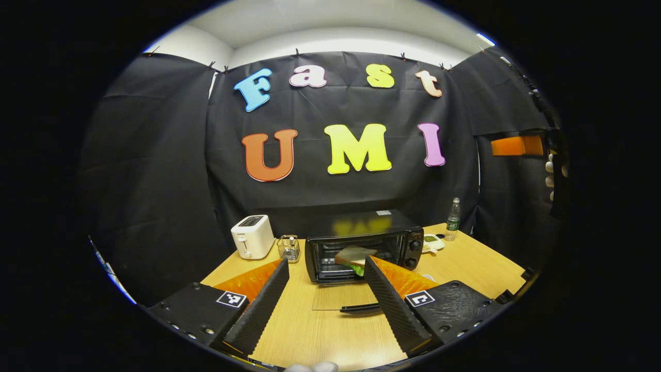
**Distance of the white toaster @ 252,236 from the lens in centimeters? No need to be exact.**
52 centimetres.

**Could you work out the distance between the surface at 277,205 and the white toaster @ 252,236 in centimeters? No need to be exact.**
27 centimetres.

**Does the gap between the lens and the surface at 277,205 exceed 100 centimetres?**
No.

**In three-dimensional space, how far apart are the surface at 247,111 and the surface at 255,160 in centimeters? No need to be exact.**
34 centimetres.

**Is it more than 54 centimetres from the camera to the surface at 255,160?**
Yes.

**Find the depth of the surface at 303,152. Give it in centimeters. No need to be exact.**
76 centimetres.

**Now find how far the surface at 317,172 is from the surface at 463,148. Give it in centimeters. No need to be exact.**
91 centimetres.

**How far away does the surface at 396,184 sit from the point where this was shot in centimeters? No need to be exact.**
76 centimetres.

